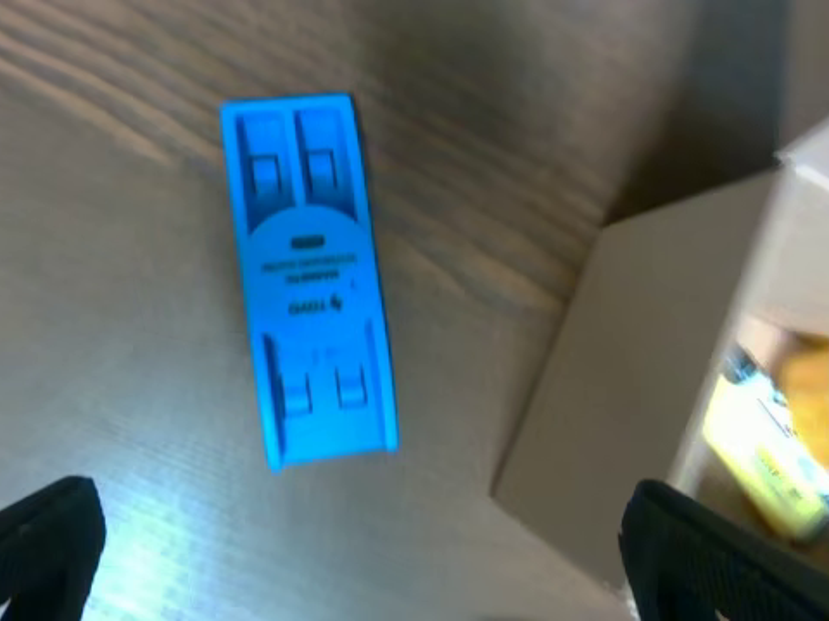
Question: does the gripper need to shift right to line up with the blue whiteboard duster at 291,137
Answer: no

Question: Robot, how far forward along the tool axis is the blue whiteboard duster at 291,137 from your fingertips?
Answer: 15.6 cm

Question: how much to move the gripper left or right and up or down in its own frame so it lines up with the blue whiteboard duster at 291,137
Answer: 2.6 cm left, 3.7 cm up

